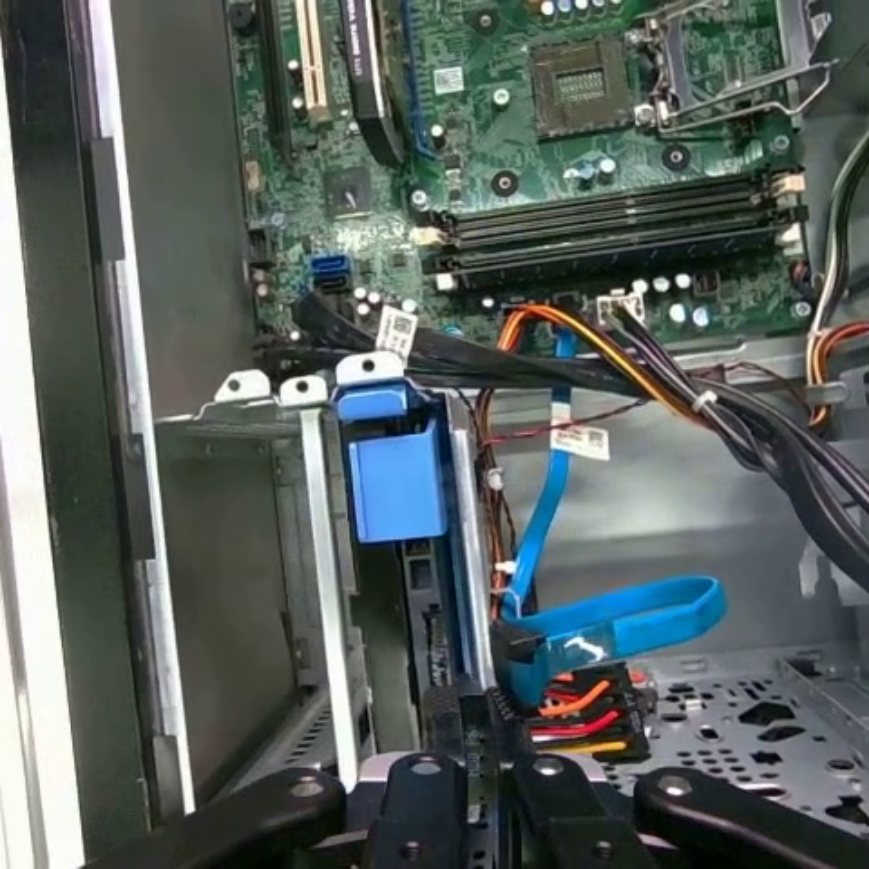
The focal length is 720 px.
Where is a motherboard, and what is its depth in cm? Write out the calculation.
Pixel: (458, 162)
Opposite edges: (243, 171), (797, 171)
Span in the image = 797 - 243 = 554 px
Actual span ≈ 24.5 cm
Distance from the camera = focal length · actual span / span in the image = 720 · 24.5 / 554 = 31.8 cm
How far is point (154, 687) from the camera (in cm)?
18.1
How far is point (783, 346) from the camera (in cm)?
31.5
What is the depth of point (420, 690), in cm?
18.8
